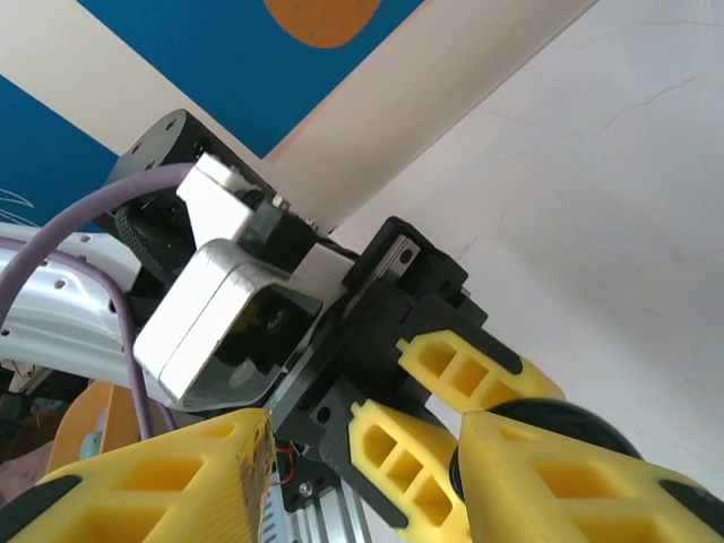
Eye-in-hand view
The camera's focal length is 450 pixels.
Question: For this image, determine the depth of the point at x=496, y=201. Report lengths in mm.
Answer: 493 millimetres or so.

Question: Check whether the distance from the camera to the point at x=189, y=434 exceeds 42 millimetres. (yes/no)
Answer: Yes

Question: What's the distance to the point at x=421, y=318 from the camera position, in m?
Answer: It's 0.15 metres away.

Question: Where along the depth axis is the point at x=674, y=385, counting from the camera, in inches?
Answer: The depth is 12 inches.

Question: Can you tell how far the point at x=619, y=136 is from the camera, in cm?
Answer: Roughly 44 centimetres from the viewpoint.

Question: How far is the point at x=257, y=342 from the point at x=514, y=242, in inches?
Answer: Straight line: 15 inches.

